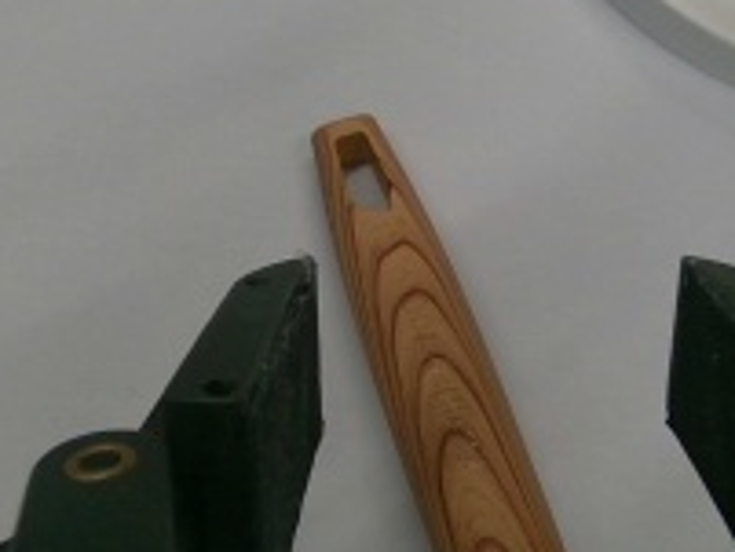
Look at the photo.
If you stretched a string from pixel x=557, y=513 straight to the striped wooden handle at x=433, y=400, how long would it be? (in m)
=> 0.036 metres.
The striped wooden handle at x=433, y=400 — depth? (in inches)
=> 5.8 inches.
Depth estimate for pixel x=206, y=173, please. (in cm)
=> 19.2 centimetres.
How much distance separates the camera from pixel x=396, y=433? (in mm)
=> 152 millimetres.
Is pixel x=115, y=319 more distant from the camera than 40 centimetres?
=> No.
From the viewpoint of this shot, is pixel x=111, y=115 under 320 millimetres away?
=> Yes.
